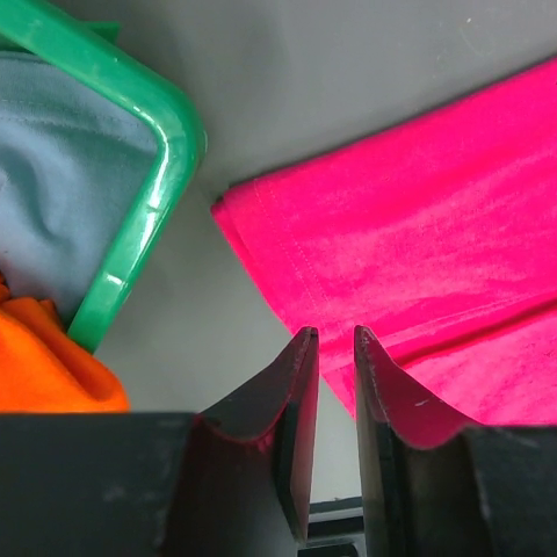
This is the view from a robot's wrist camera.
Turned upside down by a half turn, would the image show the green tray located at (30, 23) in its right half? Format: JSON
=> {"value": "yes"}
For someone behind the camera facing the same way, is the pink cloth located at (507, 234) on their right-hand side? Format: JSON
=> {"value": "yes"}
